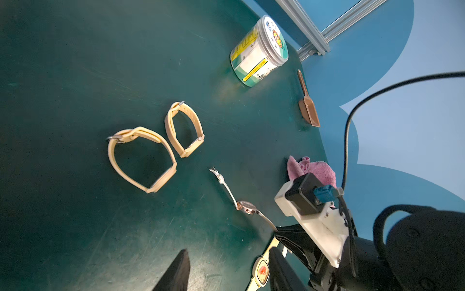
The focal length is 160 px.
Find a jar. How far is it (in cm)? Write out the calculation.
Location: (259, 50)
Edges: (233, 69), (281, 34)
Size in pixels = sqrt((281 - 233)**2 + (69 - 34)**2) = 59 px
Actual size ~ 11.1 cm
Distance = focal length * actual size / size in pixels = 160 * 11.1 / 59 = 30.1 cm
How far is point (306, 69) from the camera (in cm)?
68.2
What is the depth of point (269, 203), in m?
0.32
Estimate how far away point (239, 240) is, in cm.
24.8
